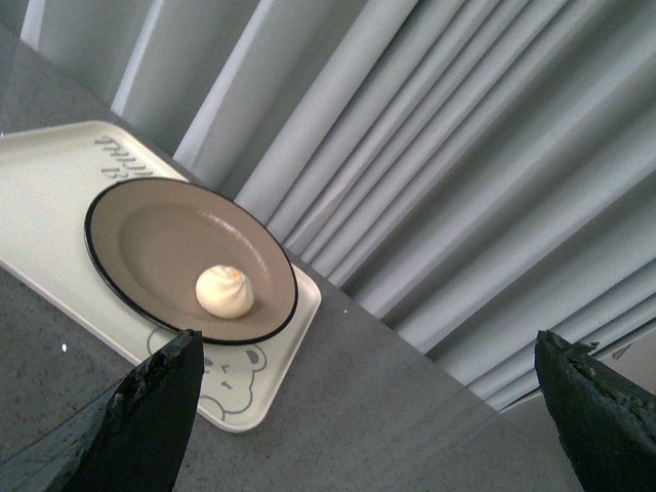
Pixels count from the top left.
> The plate located at column 156, row 231 — depth? Answer in a sentence.
The camera depth at the plate located at column 156, row 231 is 0.43 metres.
> Ignore everything else; how wide is the plate located at column 156, row 231? Answer in a sentence.
The real width of the plate located at column 156, row 231 is roughly 0.22 metres.
